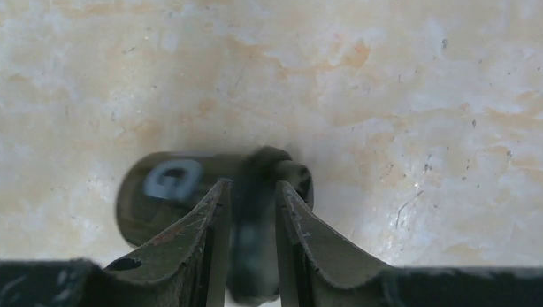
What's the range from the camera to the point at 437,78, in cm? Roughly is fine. About 25 centimetres
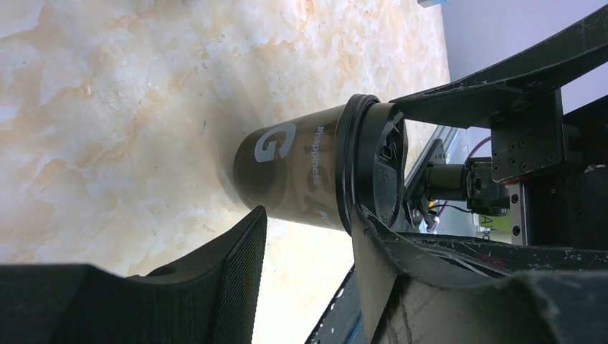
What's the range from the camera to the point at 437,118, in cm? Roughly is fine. About 20 centimetres
